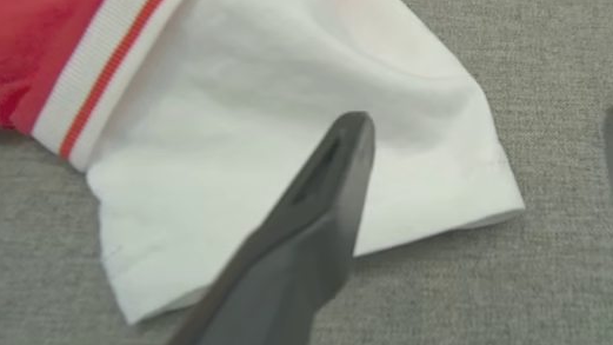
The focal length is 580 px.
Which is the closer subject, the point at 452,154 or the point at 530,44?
the point at 452,154

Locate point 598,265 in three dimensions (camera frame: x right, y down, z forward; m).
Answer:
(0.071, 0.024, 0.137)

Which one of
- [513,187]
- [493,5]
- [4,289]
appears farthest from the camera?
[493,5]

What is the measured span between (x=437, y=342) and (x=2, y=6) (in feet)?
0.491

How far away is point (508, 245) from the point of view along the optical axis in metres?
0.143

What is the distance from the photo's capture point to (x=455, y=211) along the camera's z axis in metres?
0.141

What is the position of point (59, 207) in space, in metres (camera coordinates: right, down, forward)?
(-0.061, 0.008, 0.170)

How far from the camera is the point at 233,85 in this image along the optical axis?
0.508ft

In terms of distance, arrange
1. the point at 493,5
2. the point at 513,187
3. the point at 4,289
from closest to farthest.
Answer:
1. the point at 513,187
2. the point at 4,289
3. the point at 493,5

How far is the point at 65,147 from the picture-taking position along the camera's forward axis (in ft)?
0.544

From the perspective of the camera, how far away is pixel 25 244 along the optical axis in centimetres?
16.7

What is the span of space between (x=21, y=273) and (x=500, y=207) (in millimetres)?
115

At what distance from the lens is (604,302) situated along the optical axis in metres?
0.133

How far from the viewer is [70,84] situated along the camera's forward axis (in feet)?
0.532

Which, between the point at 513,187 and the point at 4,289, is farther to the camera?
the point at 4,289

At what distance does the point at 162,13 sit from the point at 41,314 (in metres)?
0.075

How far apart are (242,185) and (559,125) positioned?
0.289 ft

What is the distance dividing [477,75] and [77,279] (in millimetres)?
117

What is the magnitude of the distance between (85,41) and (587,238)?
0.136 metres

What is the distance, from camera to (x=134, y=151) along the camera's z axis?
0.163m

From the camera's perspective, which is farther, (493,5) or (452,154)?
(493,5)

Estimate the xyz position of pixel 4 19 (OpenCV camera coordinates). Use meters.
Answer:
(-0.079, -0.042, 0.174)

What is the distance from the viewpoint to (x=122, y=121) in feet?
0.536
